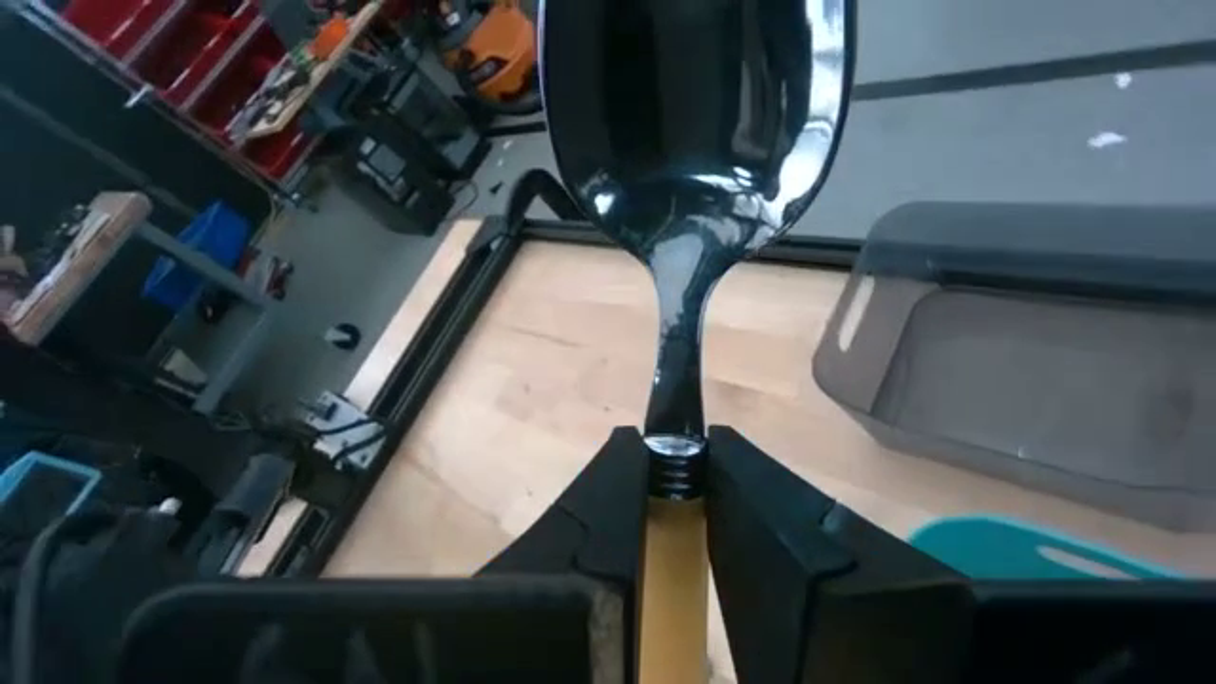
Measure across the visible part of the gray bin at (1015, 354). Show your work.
True size ≈ 15.9 cm
Edges: (1013, 481), (1020, 206)
Size in pixels = sqrt((1020 - 1013)^2 + (481 - 206)^2) = 275 px
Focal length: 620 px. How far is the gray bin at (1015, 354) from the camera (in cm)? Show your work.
Distance = focal length * true size / size in pixels = 620 * 15.9 / 275 = 35.8 cm
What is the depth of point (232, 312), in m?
3.057
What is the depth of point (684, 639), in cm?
9.6
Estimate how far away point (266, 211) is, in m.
4.191
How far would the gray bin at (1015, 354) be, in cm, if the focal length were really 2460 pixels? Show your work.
Distance = focal length * true size / size in pixels = 2460 * 15.9 / 275 = 142.2 cm
